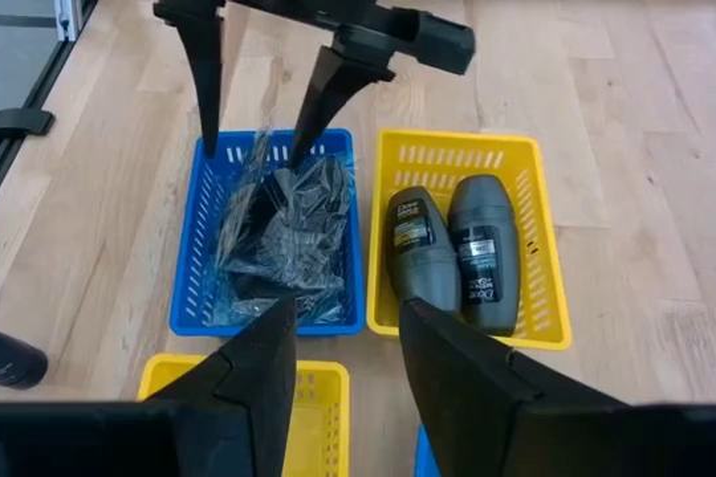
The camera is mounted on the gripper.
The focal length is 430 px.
> Gripper shoves the dark bottle at (481,224) sideways, camera view: which way does it go, right or left?
right
> Should a planner that only sees the left half of the picture be able to grasp the dark bottle at (481,224)?
no
